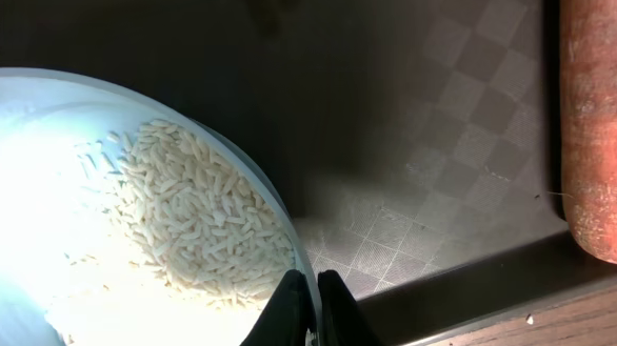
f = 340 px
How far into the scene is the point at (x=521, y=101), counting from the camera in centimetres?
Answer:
About 10.8 centimetres from the camera.
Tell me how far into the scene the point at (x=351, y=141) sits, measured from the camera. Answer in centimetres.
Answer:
11.2 centimetres from the camera.
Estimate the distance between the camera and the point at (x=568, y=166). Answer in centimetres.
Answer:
10.1 centimetres.
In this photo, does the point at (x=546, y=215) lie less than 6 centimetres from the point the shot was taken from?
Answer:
No
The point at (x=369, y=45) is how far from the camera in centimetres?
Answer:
Its depth is about 10.4 centimetres.
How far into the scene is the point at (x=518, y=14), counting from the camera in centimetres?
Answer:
About 10.1 centimetres.
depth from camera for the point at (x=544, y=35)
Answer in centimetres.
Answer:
Its depth is about 10.2 centimetres.
